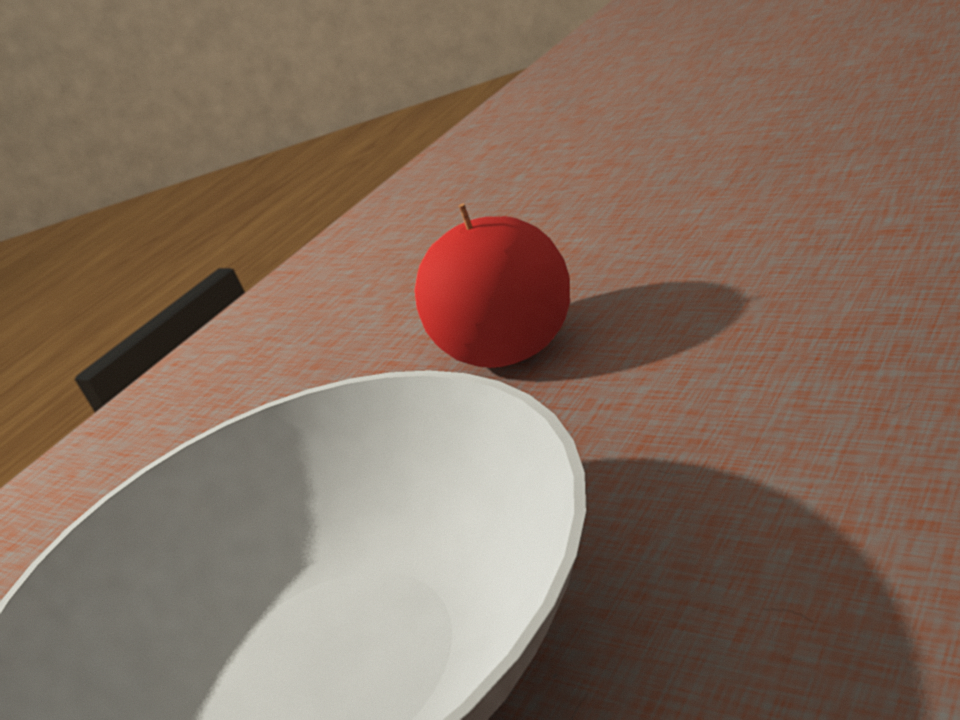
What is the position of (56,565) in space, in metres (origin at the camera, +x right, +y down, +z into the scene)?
(-0.131, 0.064, 0.317)

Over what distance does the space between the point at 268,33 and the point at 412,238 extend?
283.7 cm

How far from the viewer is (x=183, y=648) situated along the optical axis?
12.55 inches

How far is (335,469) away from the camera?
13.73 inches

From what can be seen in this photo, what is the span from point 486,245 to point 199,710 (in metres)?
0.191

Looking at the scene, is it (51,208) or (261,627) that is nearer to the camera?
(261,627)

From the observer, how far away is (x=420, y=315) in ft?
1.334

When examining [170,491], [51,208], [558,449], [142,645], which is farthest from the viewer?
[51,208]

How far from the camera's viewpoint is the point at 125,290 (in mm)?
2639

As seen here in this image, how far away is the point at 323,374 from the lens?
0.467 m

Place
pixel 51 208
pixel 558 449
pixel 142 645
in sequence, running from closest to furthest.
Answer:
pixel 558 449
pixel 142 645
pixel 51 208

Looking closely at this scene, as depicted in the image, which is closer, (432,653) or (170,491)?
(432,653)

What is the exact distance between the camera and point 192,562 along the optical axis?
1.106 ft

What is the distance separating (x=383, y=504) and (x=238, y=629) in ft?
0.198

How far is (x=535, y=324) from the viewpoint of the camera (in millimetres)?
391

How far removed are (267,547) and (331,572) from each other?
0.026 metres

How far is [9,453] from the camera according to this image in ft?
6.605

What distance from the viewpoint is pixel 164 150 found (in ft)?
11.042

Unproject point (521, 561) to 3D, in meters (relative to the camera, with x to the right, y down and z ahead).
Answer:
(0.012, 0.057, 0.289)

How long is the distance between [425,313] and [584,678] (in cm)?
17.4

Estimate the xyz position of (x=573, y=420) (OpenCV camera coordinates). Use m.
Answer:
(0.034, 0.022, 0.370)

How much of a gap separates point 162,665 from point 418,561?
3.30 inches
